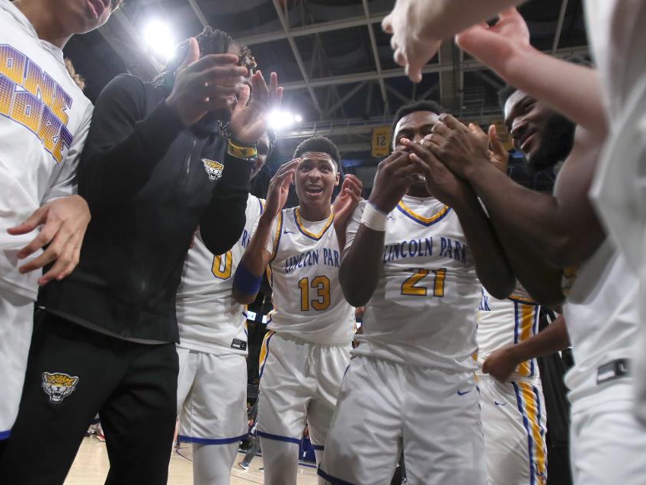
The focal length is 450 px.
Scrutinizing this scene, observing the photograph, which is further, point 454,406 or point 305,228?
point 305,228

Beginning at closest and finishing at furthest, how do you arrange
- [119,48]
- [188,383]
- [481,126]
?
1. [188,383]
2. [119,48]
3. [481,126]

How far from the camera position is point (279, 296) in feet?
11.0

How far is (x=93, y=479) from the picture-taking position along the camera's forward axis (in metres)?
4.19

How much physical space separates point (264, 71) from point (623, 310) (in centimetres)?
976

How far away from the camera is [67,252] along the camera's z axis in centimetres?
123

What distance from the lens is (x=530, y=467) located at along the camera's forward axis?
8.63 feet

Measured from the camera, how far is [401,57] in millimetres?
1028

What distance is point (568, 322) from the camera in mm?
1335

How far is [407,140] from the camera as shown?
1905 mm

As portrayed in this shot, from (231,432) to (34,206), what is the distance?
1.62 metres

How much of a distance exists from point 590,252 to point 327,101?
990 cm

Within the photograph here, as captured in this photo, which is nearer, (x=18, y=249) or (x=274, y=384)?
(x=18, y=249)

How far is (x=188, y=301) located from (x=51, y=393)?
1319 millimetres

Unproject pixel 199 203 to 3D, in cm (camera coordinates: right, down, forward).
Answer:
(-48, -15, 176)

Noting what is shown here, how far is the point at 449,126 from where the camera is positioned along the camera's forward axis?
1.77 metres

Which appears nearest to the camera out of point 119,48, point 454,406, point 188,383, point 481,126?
point 454,406

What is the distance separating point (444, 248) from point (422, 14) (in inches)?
56.7

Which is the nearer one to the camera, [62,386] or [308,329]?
[62,386]

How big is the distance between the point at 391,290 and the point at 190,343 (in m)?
1.18

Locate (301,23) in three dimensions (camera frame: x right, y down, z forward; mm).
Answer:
(-413, -4147, 8473)

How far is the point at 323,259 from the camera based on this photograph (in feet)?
10.6

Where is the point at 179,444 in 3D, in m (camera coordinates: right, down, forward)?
(-2.66, 3.75, 8.27)
